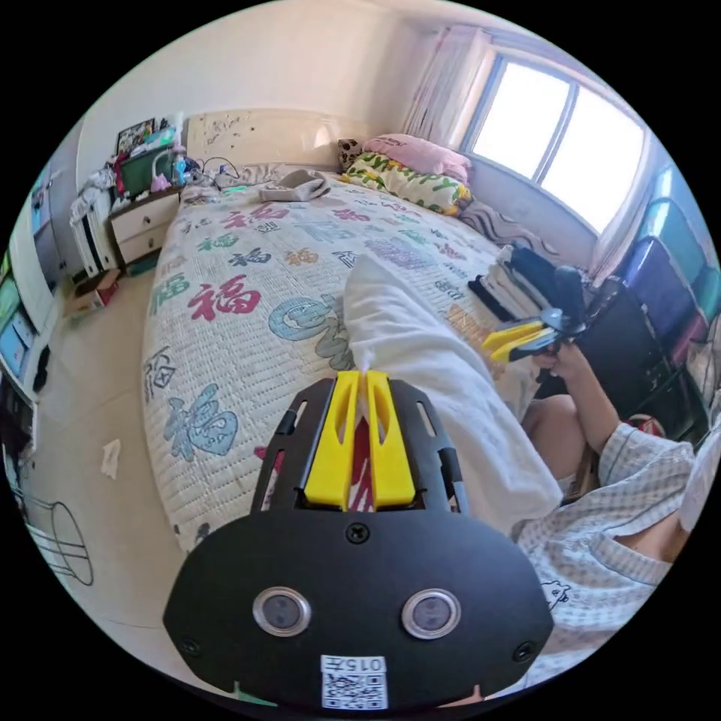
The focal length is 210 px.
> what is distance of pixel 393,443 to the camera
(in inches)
3.1 in.
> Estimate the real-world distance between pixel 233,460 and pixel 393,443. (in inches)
7.1 in.
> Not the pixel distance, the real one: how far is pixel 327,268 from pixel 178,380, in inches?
13.3 in.
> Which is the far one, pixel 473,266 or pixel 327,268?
Pixel 473,266.
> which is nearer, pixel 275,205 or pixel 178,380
Pixel 178,380.
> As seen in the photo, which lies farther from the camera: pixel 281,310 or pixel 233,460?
Pixel 281,310.
